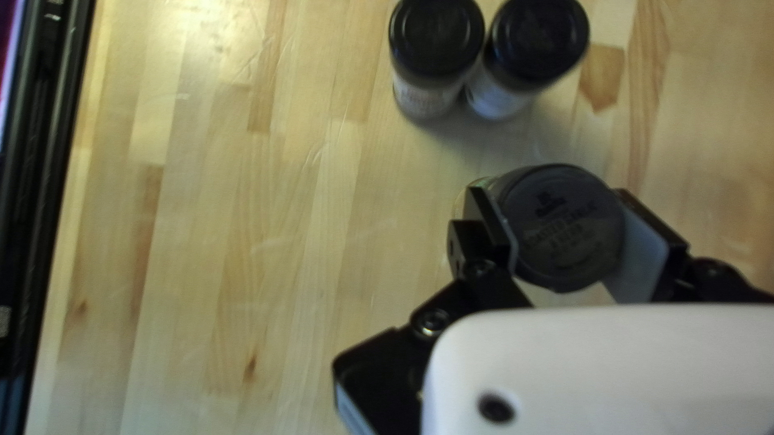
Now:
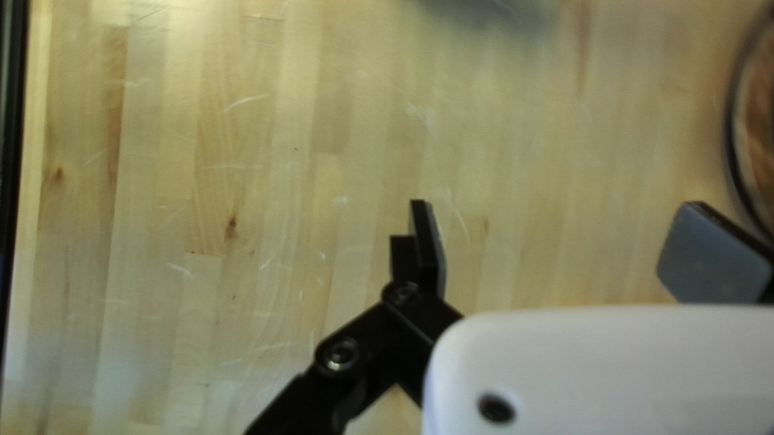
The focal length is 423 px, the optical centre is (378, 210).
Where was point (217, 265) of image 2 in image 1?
[233, 407]
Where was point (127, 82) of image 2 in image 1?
[158, 219]
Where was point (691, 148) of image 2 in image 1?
hidden
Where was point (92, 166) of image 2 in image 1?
[117, 299]
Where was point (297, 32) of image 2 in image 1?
[329, 177]
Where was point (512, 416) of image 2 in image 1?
on the gripper
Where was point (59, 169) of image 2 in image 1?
[84, 302]
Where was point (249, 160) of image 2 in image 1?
[274, 301]
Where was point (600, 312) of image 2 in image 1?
on the gripper
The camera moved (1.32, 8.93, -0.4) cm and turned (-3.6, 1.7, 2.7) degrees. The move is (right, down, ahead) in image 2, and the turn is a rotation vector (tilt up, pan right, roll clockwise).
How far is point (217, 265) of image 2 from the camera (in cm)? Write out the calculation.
Match in image 1: (233, 407)
Lens distortion: small
Corrected for the turn = (233, 407) rotated by (3.6, -1.7, -2.7) degrees = (232, 384)
Parallax in y = 384 − 265 = 119 px
Pixels from centre = 384 − 210 = 174 px
Depth = (focal length × move down − pixels from centre × move ahead) ÷ parallax = (423 × 8.93 − 174 × (-0.4)) ÷ 119 = (3777.39 − (-69.6)) ÷ 119 = 3846.99 ÷ 119 = 32.3 cm
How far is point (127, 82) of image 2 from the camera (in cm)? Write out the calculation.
Match in image 1: (158, 219)
Lens distortion: small
Corrected for the turn = (158, 219) rotated by (3.6, -1.7, -2.7) degrees = (142, 203)
Parallax in y = 203 − 82 = 121 px
Pixels from centre = 203 − 210 = -7 px
Depth = (focal length × move down − pixels from centre × move ahead) ÷ parallax = (423 × 8.93 − (-7) × (-0.4)) ÷ 121 = (3777.39 − 2.8) ÷ 121 = 3774.59 ÷ 121 = 31.2 cm
